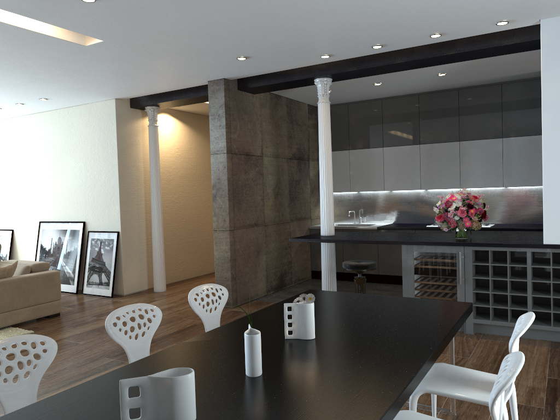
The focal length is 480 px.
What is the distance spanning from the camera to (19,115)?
8.50 metres

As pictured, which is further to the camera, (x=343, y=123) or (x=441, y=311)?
(x=343, y=123)

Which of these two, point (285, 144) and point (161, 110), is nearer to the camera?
point (285, 144)

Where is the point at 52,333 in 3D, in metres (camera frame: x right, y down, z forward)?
(-2.55, 1.39, 5.45)

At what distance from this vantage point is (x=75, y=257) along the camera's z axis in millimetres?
7774

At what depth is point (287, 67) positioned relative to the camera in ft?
19.1

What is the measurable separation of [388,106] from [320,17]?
3971 mm

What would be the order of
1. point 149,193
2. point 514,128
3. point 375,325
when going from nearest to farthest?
point 375,325, point 514,128, point 149,193

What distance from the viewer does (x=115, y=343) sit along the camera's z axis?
5.00 meters

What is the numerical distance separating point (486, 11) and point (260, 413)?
155 inches

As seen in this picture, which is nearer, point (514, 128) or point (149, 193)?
point (514, 128)

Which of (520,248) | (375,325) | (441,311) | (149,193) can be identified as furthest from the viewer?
(149,193)

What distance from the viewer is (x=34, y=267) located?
242 inches

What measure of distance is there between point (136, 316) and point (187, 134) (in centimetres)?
615

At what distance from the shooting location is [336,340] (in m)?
2.47

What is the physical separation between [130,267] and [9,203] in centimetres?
311

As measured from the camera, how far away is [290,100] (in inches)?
305

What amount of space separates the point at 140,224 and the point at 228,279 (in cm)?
215

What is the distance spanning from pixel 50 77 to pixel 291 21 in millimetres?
3370

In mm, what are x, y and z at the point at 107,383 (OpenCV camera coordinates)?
(-711, 713, 1999)

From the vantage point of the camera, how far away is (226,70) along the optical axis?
5868mm

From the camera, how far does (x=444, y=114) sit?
7.47 metres

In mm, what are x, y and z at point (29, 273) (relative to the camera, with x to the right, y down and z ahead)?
(-3144, 792, 6081)
